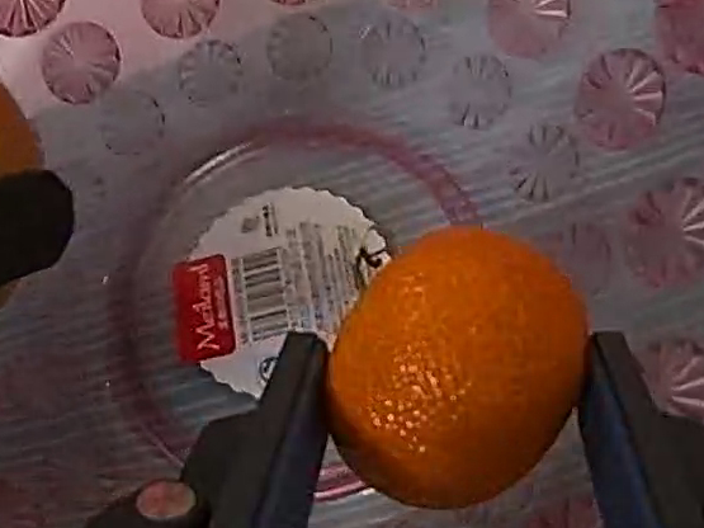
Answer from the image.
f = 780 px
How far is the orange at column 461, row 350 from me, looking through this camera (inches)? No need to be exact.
4

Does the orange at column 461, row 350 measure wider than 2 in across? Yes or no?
no

